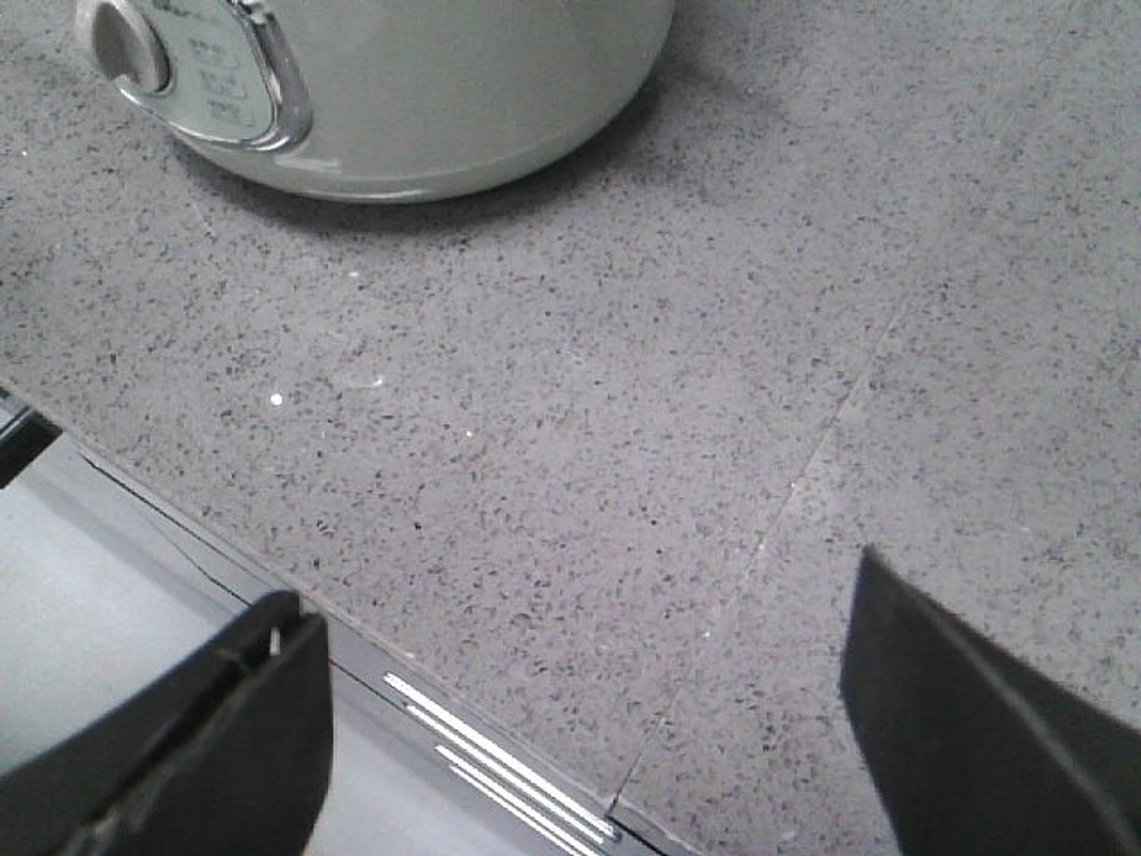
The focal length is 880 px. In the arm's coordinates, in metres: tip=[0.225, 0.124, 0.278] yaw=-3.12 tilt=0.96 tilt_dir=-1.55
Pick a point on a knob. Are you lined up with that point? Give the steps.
Knob: pixel (113, 27)
Where the gripper would land, going straight down: (590, 845)
Error right in the picture ≈ -0.154 m
Error up in the picture ≈ 0.233 m
Picture right, in the arm's axes = (cos(yaw), sin(yaw)) = (cos(-3.12), sin(-3.12)) = (-1.000, -0.022)
Picture up, in the arm's axes = (-sin(yaw), cos(yaw)) = (0.022, -1.000)
Move = error right · picture right + error up · picture up = -0.154 · (-1.000, -0.022) + 0.233 · (0.022, -1.000) = (0.159, -0.230) m
Goal = tip + move = (0.225, 0.124) + (0.159, -0.230) = (0.384, -0.106) m
Distance to move = √(0.159² + (-0.230)²) = 0.280 m
Lined up (within 0.02 m)? 0.280 ≥ 0.02, so no
